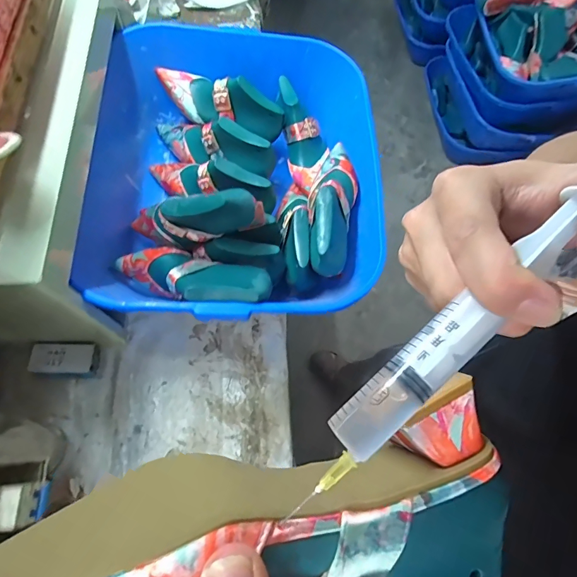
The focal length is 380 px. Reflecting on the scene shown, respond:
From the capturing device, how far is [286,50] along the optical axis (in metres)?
0.78

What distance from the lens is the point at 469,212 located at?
15.6 centimetres

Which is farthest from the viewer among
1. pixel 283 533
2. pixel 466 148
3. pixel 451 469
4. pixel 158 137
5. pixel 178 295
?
pixel 466 148

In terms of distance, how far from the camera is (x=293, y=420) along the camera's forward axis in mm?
1264

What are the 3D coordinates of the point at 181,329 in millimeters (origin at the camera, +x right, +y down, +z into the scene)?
(-196, 75, 705)

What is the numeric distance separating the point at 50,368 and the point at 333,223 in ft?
1.75

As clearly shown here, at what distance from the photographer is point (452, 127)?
5.116 ft

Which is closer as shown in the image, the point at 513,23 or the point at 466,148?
the point at 513,23

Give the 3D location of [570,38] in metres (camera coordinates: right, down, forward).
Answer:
(0.957, -0.850, 1.305)

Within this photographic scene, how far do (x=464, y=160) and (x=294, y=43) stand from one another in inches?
45.86

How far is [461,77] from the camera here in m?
1.45

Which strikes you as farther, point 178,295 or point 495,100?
point 495,100

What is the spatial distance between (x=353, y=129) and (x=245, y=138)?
22.5 cm

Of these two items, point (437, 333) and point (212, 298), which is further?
point (212, 298)

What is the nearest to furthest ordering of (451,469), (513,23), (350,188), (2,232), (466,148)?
(451,469)
(2,232)
(350,188)
(513,23)
(466,148)

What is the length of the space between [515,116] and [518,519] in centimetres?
146.7

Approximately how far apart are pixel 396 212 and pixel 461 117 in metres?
0.43

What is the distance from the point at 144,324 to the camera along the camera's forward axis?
0.70 metres

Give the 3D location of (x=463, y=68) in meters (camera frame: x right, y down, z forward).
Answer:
(0.648, -0.817, 1.428)

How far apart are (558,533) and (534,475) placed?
34 millimetres

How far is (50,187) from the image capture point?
1.670 ft

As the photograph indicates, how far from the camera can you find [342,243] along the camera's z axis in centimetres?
63.4

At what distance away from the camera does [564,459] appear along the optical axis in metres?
0.26
